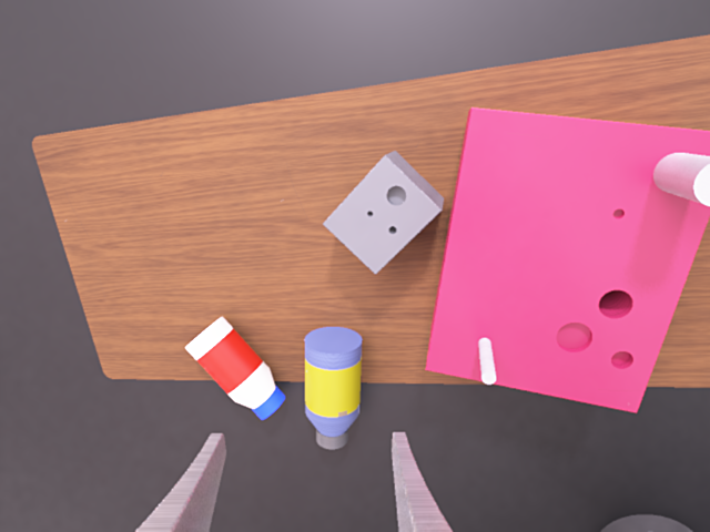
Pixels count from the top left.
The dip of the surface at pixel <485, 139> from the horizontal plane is 0°.
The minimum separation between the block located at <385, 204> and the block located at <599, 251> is 0.7 cm.
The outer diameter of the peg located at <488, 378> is 0.8 cm.
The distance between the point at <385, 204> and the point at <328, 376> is 15.1 cm.
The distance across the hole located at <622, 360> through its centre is 1.3 cm.
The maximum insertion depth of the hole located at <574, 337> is 0.5 cm.
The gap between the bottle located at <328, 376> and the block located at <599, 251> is 5.8 cm.
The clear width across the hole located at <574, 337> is 2.1 cm.
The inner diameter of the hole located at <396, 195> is 1.4 cm.
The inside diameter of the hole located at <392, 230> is 0.6 cm.
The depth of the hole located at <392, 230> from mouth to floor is 0.8 cm.
